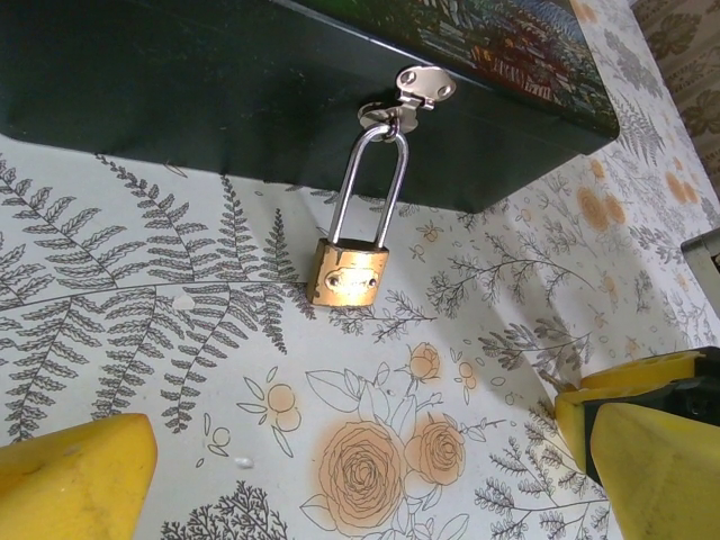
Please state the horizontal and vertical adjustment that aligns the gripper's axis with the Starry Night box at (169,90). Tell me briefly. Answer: The move is 6cm to the left and 6cm up.
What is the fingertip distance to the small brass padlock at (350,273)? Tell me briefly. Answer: Estimated at 8cm.
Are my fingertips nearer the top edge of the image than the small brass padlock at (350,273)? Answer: No.
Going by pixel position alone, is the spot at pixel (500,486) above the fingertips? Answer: No.
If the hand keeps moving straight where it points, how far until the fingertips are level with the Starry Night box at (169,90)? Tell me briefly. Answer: About 7cm, forward only.
